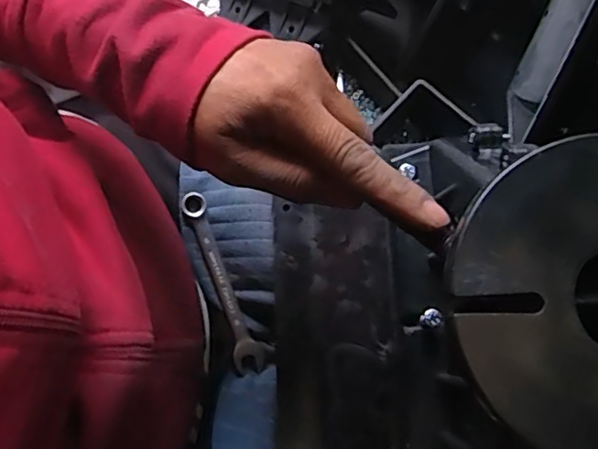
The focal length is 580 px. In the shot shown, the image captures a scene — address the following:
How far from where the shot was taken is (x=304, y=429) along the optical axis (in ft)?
1.265

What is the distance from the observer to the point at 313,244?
409mm

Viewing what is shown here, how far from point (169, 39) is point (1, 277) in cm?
13.0

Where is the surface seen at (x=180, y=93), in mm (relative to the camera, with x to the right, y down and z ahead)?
(-52, -58, 256)

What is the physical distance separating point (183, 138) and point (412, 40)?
27.91 inches

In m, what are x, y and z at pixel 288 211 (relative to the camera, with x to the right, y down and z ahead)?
(-0.008, -0.010, 0.414)

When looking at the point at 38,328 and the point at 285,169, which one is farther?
the point at 285,169

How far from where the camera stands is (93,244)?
0.967 ft

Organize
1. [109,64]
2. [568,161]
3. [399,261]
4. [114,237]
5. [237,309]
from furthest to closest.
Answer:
1. [237,309]
2. [399,261]
3. [114,237]
4. [109,64]
5. [568,161]

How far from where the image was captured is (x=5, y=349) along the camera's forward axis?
0.641ft

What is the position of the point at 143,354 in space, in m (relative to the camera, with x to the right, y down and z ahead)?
(-0.076, 0.063, 0.280)

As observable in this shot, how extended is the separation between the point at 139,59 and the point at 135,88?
13 mm

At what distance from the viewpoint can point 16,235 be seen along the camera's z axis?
216mm

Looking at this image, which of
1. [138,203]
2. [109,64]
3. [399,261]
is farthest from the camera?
[138,203]

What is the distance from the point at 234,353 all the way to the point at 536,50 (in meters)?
0.617

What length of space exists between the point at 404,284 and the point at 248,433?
0.149 meters

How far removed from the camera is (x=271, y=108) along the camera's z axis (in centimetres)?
24.3

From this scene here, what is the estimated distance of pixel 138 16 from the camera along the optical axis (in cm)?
27.9

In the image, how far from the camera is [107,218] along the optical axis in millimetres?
307

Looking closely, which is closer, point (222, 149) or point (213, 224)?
point (222, 149)

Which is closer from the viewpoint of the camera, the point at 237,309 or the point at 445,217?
the point at 445,217

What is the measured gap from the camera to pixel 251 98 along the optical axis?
246 mm

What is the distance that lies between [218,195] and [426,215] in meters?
0.209
